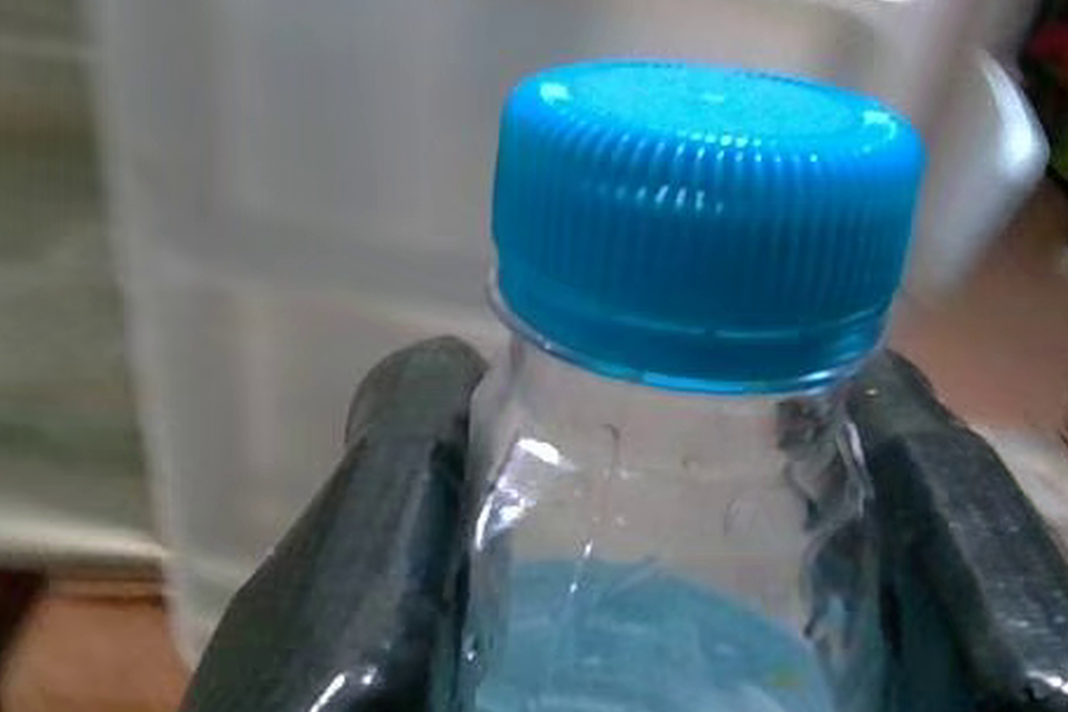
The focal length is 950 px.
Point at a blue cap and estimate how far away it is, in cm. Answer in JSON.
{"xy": [701, 226], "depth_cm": 6.1}
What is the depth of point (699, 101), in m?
0.069
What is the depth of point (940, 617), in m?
0.064
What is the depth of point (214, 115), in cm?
47.8
